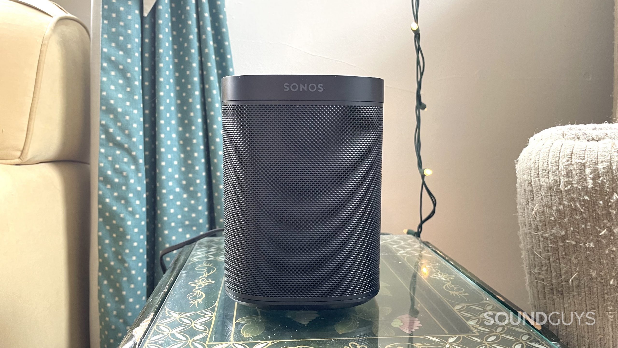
Estimate how far from the lens the speaker top panel is.
Looks like 38.5 centimetres.
what length is the speaker top panel
That's around 11.4 centimetres.
bigger one? the speaker base vs the sonos one speaker at (301, 190)
That would be the sonos one speaker.
20 centimetres of clearance, enough for the sonos one speaker at (301, 190)?
yes
Tell me how far it is between the speaker base at (301, 303) and the speaker top panel at (303, 87).
They're about 15.6 centimetres apart.
